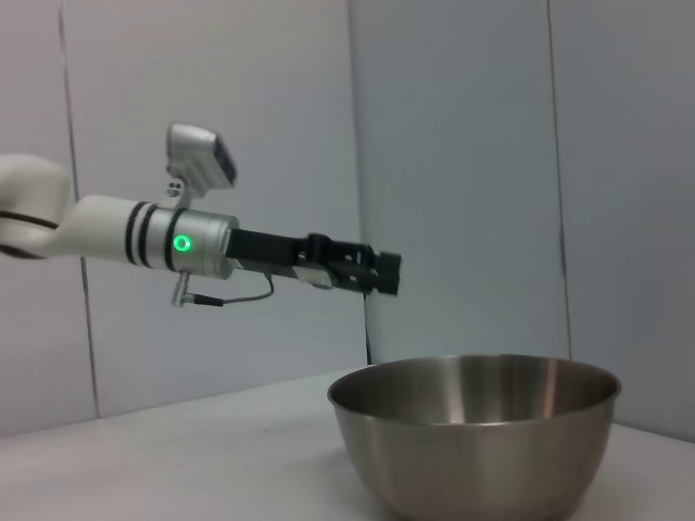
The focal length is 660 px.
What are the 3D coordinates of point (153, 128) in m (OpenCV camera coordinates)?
(-0.266, -0.177, 0.874)

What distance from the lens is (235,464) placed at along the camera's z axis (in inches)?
25.01

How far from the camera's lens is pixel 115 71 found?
846 mm

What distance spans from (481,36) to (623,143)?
0.243 meters

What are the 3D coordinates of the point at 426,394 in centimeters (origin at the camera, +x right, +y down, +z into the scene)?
(6.5, 12.0, 59.5)

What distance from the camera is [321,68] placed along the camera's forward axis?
1009 millimetres

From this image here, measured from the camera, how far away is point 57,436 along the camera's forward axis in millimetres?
769

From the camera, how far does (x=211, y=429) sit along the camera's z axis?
76.2 cm

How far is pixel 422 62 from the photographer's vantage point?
34.86 inches

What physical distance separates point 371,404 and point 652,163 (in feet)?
1.110

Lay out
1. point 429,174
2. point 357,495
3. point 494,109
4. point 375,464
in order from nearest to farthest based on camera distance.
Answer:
point 375,464 → point 357,495 → point 494,109 → point 429,174

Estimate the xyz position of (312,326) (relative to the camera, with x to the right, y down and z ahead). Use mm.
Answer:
(-65, 98, 1007)

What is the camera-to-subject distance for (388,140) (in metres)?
0.969

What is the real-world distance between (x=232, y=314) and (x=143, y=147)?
25.8cm

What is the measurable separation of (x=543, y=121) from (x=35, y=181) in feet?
1.670

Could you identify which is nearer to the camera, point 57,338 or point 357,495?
point 357,495

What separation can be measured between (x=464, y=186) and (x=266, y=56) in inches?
14.01

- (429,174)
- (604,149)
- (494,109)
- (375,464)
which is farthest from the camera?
(429,174)

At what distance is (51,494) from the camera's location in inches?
23.09

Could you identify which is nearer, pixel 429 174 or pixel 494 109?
pixel 494 109

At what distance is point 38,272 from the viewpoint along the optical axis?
804 millimetres

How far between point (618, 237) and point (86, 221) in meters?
0.497

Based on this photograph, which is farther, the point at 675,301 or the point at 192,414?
the point at 192,414
